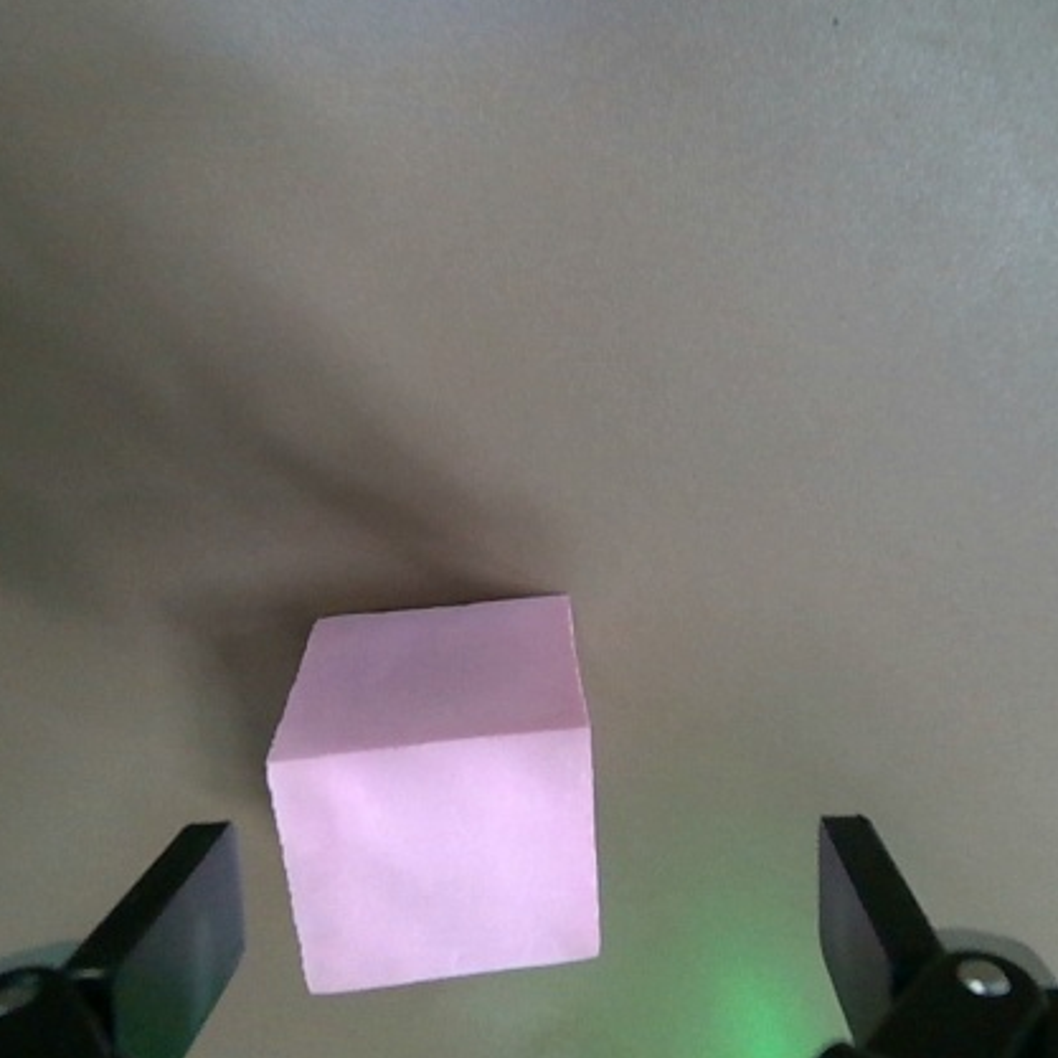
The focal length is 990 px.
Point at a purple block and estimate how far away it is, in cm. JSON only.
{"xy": [430, 754], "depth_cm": 18.8}
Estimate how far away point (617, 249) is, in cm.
21.3
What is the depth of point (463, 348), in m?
0.218
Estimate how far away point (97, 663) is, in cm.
23.8
